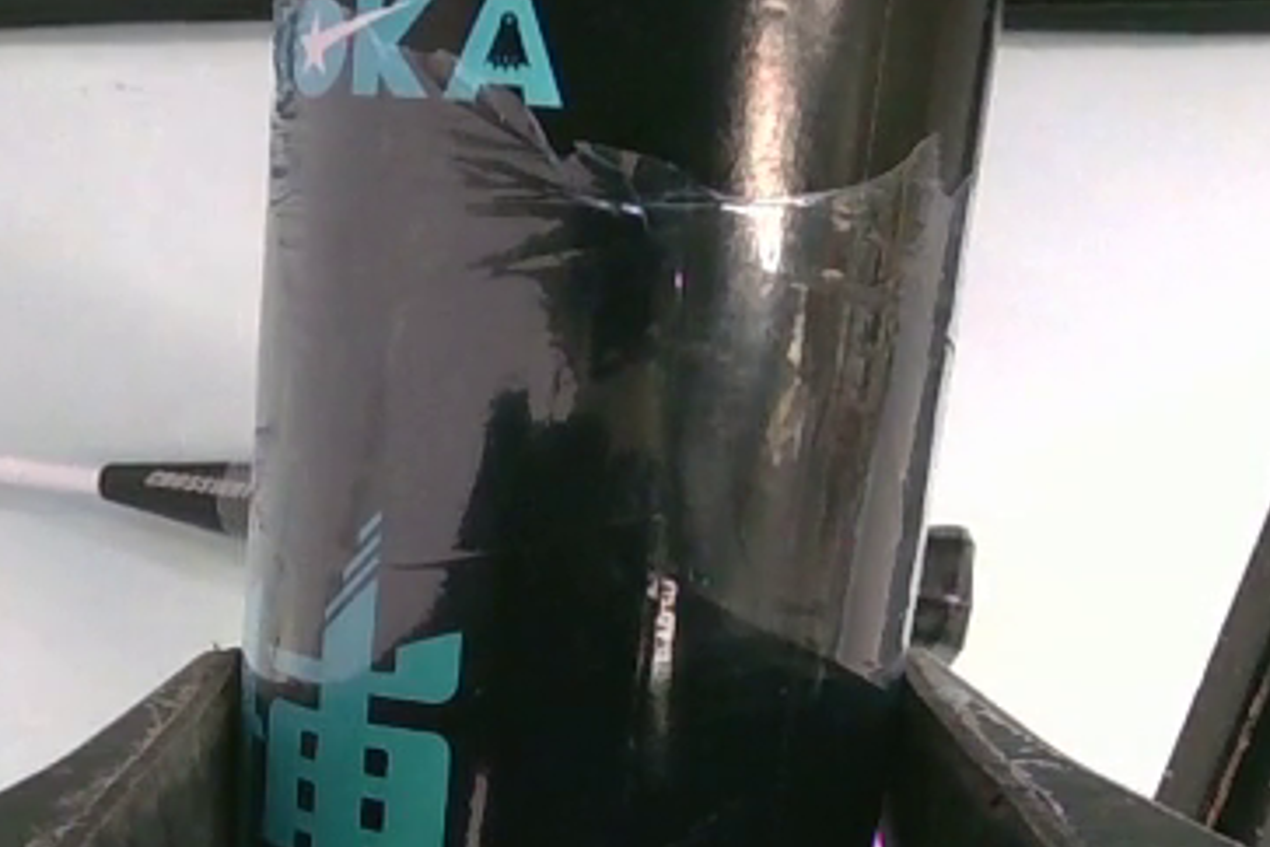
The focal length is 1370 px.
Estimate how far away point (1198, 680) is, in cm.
31.6
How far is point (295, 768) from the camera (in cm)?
11.9
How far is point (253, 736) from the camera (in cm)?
12.6
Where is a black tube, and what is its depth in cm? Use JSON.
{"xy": [635, 29], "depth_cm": 10.1}
